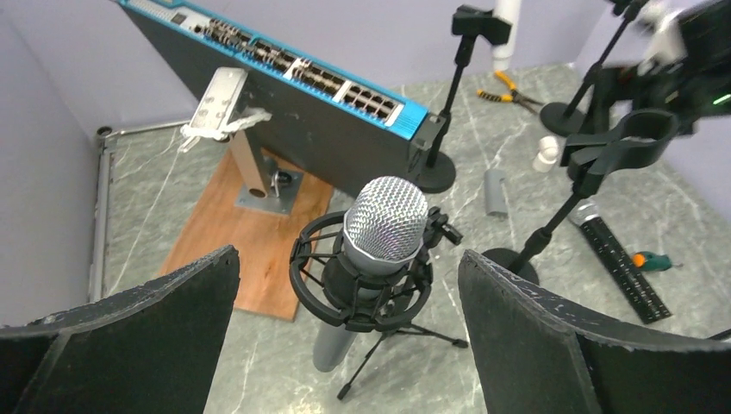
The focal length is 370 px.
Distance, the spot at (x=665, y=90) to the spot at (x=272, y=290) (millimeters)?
Approx. 573mm.
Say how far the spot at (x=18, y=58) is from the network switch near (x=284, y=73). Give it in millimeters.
Approx. 459mm.
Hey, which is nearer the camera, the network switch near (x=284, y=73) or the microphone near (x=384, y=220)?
The microphone.
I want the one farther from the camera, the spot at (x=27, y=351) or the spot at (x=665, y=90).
The spot at (x=665, y=90).
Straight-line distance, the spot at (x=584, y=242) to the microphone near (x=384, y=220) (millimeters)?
Approx. 609mm.
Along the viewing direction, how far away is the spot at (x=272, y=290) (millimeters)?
Approx. 567mm.
